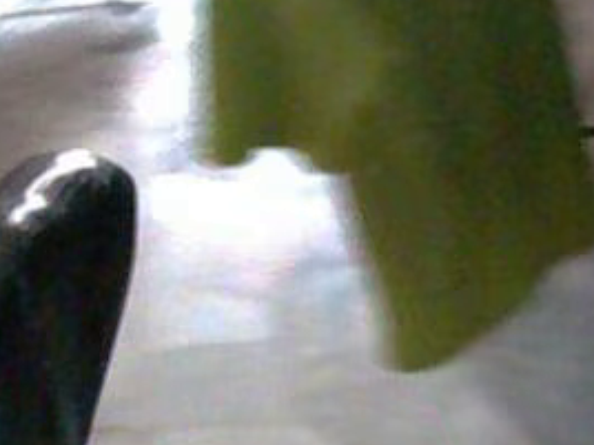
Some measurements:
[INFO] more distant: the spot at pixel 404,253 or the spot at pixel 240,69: spot at pixel 404,253
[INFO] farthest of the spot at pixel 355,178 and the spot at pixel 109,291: spot at pixel 355,178
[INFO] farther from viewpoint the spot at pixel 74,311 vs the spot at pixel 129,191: spot at pixel 129,191
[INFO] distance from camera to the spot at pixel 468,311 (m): 0.875
